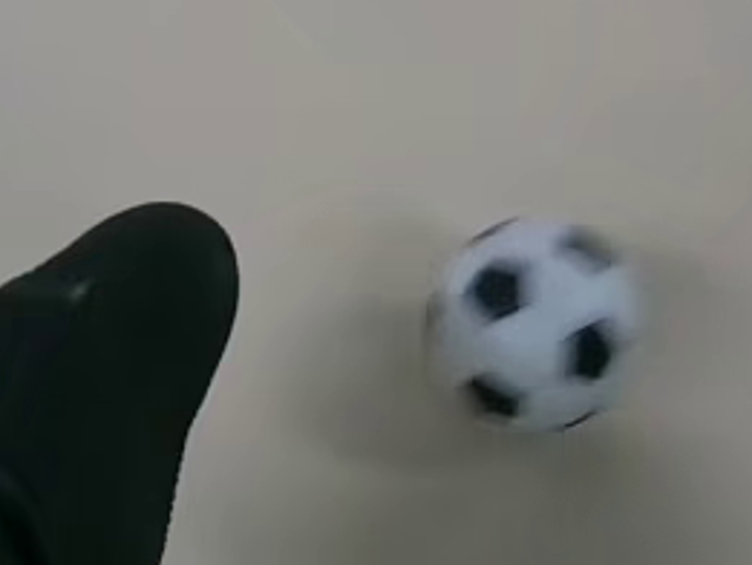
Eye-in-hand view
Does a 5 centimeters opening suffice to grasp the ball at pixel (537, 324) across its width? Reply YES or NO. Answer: YES
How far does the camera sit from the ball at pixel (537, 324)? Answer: 117 millimeters
